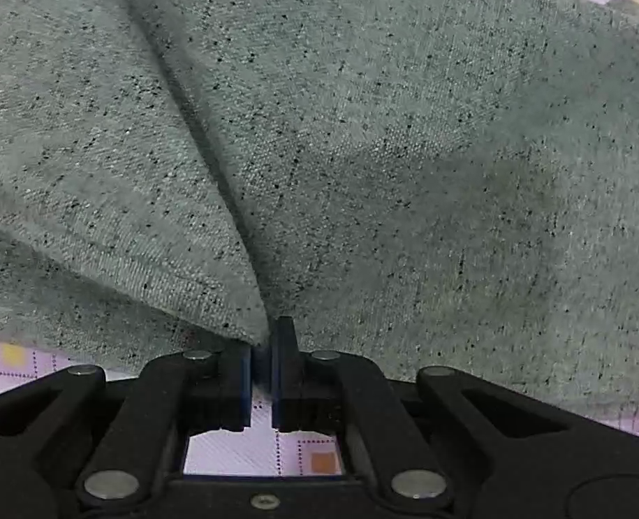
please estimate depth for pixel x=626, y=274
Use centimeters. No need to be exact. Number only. 16
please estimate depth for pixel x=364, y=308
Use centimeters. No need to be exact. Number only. 16
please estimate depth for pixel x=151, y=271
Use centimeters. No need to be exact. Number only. 13
